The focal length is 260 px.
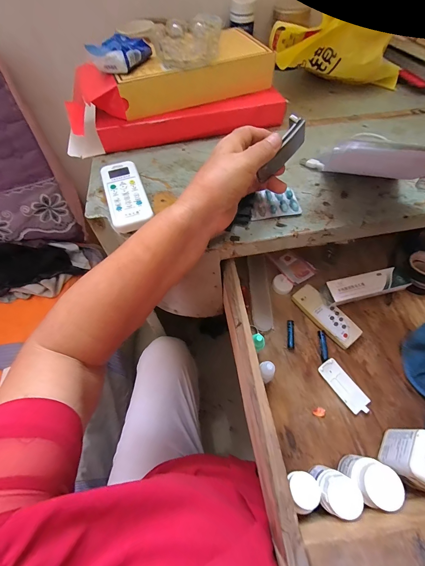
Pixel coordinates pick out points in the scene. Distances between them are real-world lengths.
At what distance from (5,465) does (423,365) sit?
1.495 feet

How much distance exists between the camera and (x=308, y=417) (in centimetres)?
33.3

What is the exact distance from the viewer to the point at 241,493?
0.347 metres

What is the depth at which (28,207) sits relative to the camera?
67.2 cm

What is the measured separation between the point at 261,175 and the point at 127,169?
189 millimetres

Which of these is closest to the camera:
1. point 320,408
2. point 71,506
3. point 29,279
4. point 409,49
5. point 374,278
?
point 71,506

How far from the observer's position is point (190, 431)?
524 mm

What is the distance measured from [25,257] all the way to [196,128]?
629 mm

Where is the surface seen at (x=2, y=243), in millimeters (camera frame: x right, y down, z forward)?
(-586, -109, 732)

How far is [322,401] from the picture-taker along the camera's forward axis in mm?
342

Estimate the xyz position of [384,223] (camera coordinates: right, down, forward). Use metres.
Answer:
(0.213, -0.074, 0.325)

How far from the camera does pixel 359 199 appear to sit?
342 mm

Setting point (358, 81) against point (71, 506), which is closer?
point (71, 506)

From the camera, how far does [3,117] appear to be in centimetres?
56.2

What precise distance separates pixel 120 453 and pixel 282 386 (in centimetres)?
36.8

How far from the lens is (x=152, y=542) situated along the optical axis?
0.204m

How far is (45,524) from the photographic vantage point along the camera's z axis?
0.172m

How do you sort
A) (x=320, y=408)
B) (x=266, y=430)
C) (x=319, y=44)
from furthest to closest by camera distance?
(x=319, y=44)
(x=320, y=408)
(x=266, y=430)

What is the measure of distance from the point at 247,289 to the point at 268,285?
0.035m

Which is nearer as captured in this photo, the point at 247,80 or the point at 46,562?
the point at 46,562

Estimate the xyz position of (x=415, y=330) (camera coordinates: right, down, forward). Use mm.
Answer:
(290, 67, 373)

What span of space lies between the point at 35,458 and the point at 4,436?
30 mm
